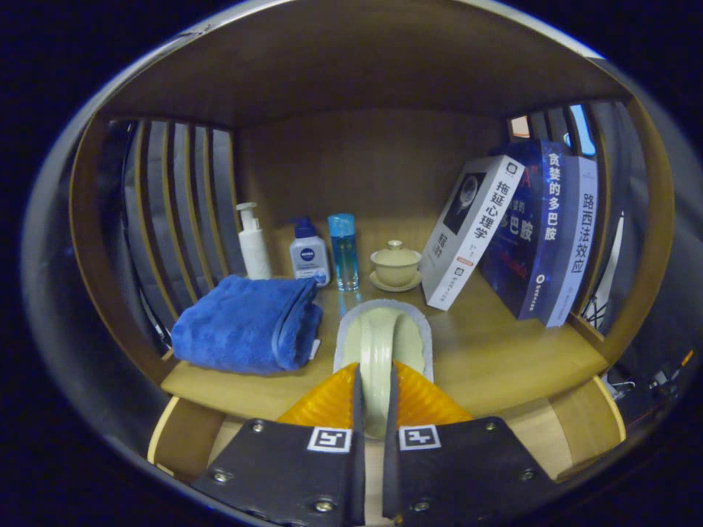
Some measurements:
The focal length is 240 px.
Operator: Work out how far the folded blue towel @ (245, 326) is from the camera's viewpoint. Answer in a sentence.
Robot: The estimated depth of the folded blue towel @ (245, 326) from the camera is 22.1 centimeters.
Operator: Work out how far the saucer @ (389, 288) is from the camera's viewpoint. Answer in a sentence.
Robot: The estimated depth of the saucer @ (389, 288) from the camera is 36.7 centimeters.
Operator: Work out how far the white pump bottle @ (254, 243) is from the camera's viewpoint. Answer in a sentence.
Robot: The estimated depth of the white pump bottle @ (254, 243) from the camera is 37.5 centimeters.
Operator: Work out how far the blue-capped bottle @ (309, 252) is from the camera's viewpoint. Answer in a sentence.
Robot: The estimated depth of the blue-capped bottle @ (309, 252) from the camera is 39.0 centimeters.
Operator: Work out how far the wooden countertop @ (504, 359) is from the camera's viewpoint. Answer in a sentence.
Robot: The estimated depth of the wooden countertop @ (504, 359) from the camera is 20.2 centimeters.
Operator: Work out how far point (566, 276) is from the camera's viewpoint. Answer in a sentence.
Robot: The estimated depth of point (566, 276) from the camera is 19.6 centimeters.
